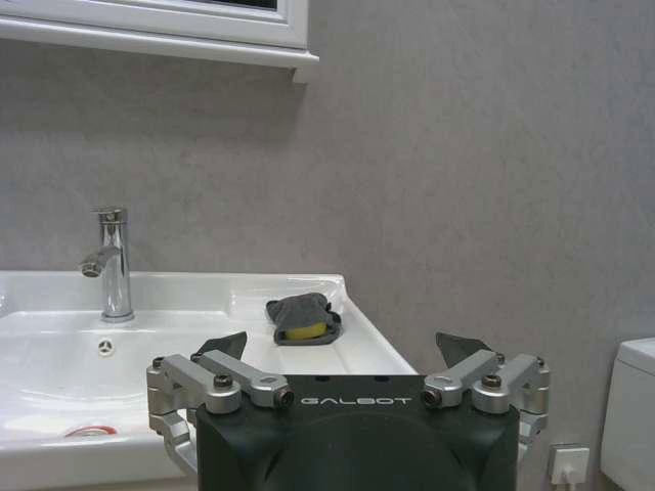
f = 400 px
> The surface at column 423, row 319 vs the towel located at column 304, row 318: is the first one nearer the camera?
No
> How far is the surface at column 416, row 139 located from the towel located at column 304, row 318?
429 mm
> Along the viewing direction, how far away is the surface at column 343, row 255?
808 mm
